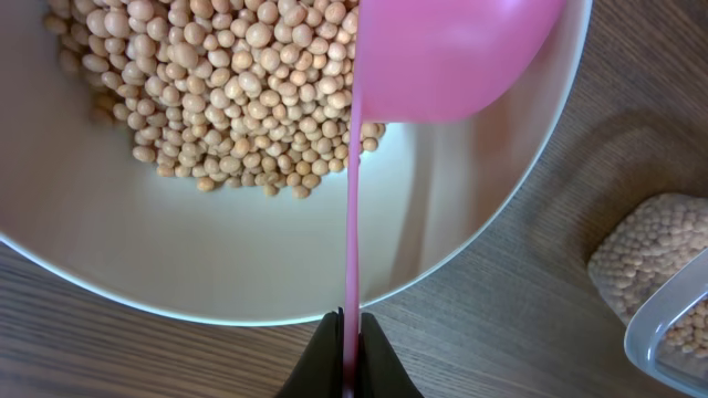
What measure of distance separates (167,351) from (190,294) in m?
0.183

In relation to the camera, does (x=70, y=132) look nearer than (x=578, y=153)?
Yes

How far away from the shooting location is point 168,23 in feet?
0.381

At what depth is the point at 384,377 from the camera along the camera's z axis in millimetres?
61

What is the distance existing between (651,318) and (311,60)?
0.714 ft

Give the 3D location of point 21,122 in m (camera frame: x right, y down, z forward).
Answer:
(-0.100, -0.023, 0.109)

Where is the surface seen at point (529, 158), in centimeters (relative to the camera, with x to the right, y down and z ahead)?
(5.1, -1.1, 10.2)

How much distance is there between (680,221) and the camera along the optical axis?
0.678 ft

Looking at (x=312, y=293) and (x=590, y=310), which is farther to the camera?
(x=590, y=310)

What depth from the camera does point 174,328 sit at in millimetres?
255

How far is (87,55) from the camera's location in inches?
4.72

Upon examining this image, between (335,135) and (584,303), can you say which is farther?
(584,303)

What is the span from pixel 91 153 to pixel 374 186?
0.347ft

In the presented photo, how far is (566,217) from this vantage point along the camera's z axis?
0.240m

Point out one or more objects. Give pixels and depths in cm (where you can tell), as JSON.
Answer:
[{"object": "beans", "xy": [221, 100], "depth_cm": 12.8}, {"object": "pink scoop", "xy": [454, 55]}]

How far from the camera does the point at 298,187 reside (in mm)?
160

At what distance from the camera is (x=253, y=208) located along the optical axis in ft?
0.514

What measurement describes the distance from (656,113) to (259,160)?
0.755 feet
